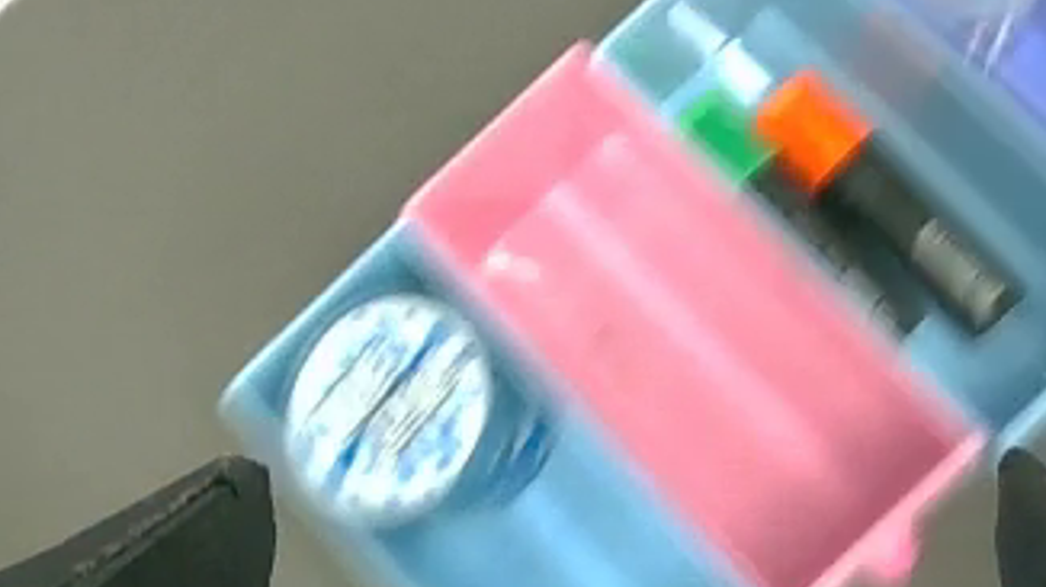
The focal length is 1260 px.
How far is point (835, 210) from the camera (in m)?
0.416
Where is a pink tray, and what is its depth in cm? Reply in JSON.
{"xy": [736, 376], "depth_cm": 42.1}
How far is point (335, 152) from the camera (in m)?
0.461
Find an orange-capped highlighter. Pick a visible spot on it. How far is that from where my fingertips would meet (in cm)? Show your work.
Where the fingertips would meet: pixel (627, 484), depth ≈ 14.9 cm
Orange-capped highlighter: pixel (829, 152), depth ≈ 41.5 cm
Ahead = object depth - fingertip depth = 41.5 - 14.9 = 26.6 cm
Right of the fingertips ≈ 6.8 cm
Down from the fingertips ≈ -7.6 cm
Distance = √(ahead² + right² + down²) = √(26.6² + 6.8² + (-7.6)²) = 28.5 cm
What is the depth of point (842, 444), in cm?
41.1
